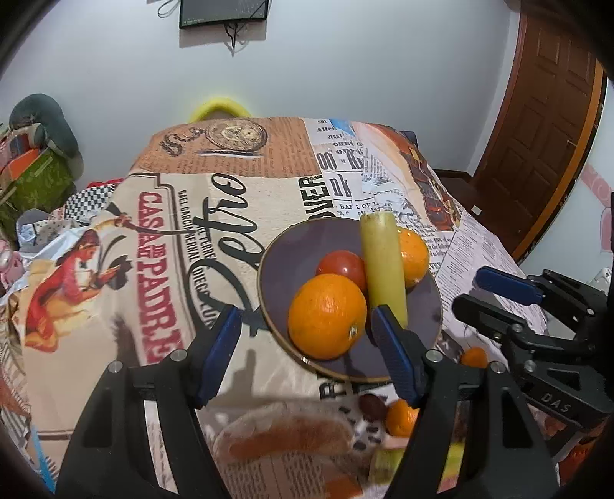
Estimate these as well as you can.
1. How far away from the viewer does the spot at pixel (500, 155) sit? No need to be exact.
About 139 cm
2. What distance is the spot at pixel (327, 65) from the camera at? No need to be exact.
About 96 cm
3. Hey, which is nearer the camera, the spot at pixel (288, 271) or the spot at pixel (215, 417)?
The spot at pixel (215, 417)
